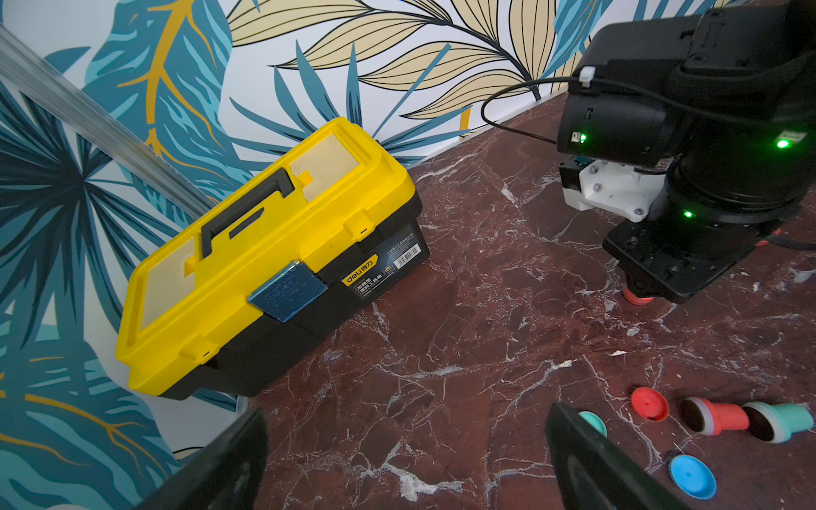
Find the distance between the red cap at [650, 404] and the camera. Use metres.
I'd say 0.263 metres.
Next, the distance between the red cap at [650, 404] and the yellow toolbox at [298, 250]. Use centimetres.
It's about 36.6 centimetres.
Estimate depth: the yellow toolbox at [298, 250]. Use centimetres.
30.2 centimetres, roughly.
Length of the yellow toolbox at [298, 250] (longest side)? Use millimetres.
Estimated 353 millimetres.
